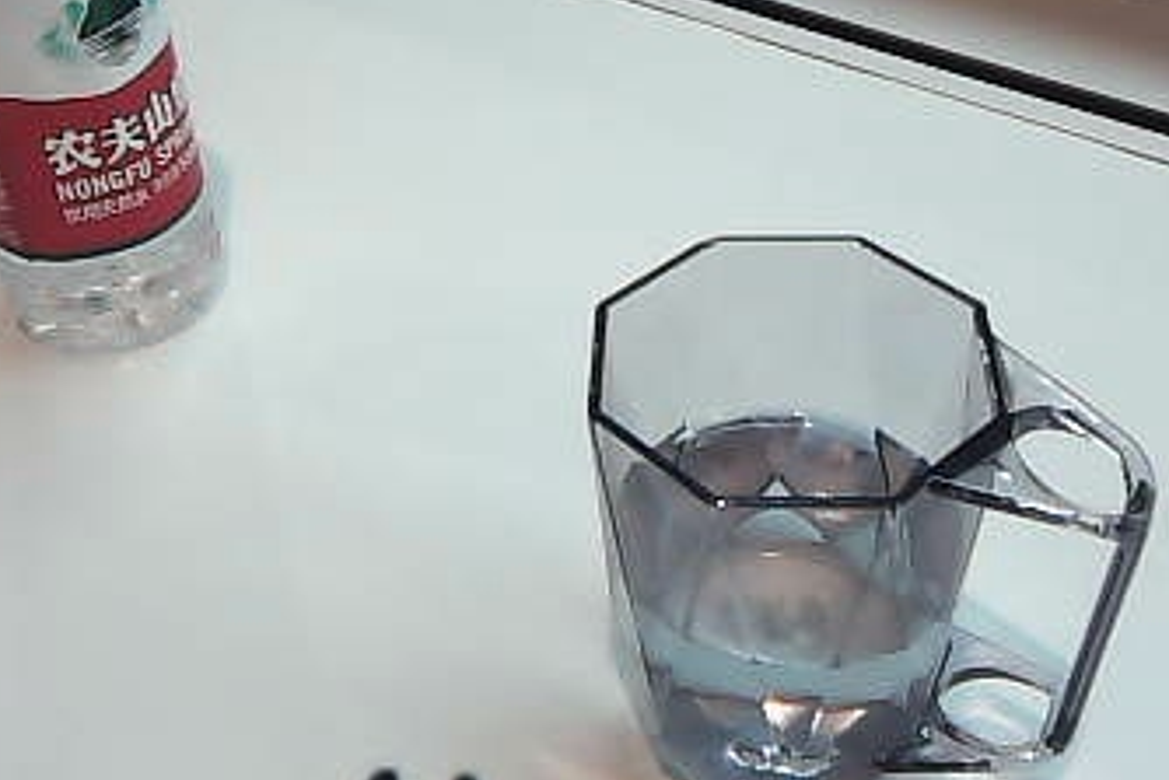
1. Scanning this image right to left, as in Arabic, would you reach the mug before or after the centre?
before
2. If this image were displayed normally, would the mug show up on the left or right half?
right
